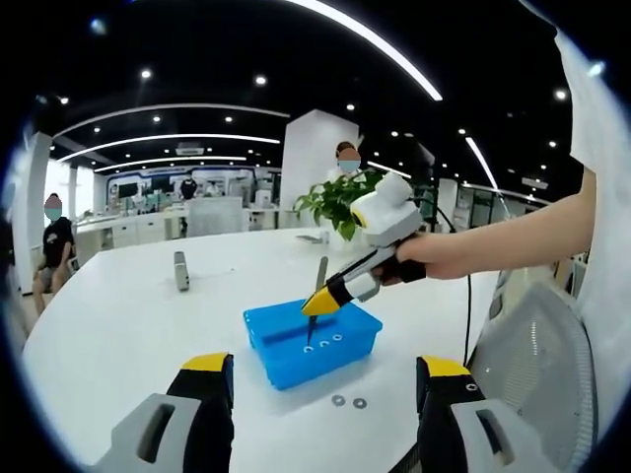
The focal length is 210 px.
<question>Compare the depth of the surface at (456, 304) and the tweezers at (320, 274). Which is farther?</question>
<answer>The surface at (456, 304)</answer>
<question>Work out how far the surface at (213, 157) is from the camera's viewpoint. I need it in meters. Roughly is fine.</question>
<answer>4.18 m</answer>
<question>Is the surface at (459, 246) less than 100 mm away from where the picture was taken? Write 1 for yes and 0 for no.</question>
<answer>0</answer>
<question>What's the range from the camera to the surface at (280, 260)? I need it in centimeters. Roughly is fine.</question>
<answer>69 cm</answer>
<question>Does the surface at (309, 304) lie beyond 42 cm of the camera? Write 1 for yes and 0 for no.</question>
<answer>0</answer>
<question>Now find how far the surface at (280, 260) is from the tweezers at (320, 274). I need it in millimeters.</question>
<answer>450 mm</answer>
